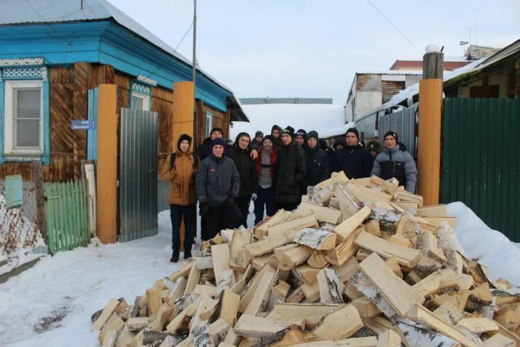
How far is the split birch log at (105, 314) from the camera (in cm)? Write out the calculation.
Opposite edges: (117, 299), (93, 330)
True span: about 36.0 cm
Span in pixels = sqrt((117 - 93)^2 + (330 - 299)^2) = 39 px
Focal length: about 430 px
Distance = focal length * true span / span in pixels = 430 * 36.0 / 39 = 396.9 cm
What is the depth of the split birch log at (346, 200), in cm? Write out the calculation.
Opposite edges: (339, 184), (349, 217)
True span: about 30.7 cm
Span in pixels = sqrt((349 - 339)^2 + (217 - 184)^2) = 34 px
Distance = focal length * true span / span in pixels = 430 * 30.7 / 34 = 388.3 cm
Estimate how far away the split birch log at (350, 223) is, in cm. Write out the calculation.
Opposite edges: (337, 235), (370, 208)
True span: about 33.9 cm
Span in pixels = sqrt((370 - 337)^2 + (235 - 208)^2) = 43 px
Distance = focal length * true span / span in pixels = 430 * 33.9 / 43 = 339.0 cm
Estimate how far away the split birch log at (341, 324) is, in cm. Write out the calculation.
Opposite edges: (315, 339), (359, 313)
True span: about 28.8 cm
Span in pixels = sqrt((359 - 315)^2 + (339 - 313)^2) = 51 px
Distance = focal length * true span / span in pixels = 430 * 28.8 / 51 = 242.8 cm
